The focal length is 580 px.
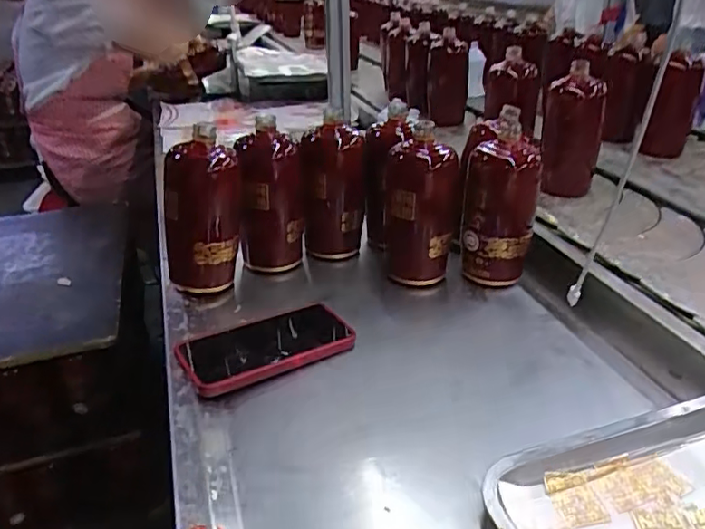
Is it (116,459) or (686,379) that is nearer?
(686,379)

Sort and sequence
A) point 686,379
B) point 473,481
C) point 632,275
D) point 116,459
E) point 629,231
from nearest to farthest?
point 473,481
point 686,379
point 632,275
point 629,231
point 116,459

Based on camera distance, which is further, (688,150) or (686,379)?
(688,150)

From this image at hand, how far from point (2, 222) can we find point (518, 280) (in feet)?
3.82

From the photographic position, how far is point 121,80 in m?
1.58

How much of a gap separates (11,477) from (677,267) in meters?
1.12

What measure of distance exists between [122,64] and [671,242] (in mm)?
1365

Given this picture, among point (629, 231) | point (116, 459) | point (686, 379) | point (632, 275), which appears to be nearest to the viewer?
point (686, 379)

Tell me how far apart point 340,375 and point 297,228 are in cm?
24.7

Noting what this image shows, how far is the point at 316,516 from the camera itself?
422 mm

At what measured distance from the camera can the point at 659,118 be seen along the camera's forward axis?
101.0 centimetres

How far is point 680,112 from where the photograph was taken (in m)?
1.03

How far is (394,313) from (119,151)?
1.08 meters

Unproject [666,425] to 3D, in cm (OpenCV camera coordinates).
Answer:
(25.3, 13.0, 47.0)

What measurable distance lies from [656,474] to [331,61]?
53.56 inches

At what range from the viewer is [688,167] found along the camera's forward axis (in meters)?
1.01

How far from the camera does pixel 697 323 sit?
59.0 cm

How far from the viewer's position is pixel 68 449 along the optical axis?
101.9 cm

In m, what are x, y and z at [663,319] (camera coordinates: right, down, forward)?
(0.295, 0.052, 0.553)

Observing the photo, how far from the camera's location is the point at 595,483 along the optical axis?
432 millimetres

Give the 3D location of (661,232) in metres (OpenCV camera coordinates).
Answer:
(0.419, -0.044, 0.789)

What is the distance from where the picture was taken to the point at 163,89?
159.0 centimetres

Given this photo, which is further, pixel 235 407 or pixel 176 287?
pixel 176 287
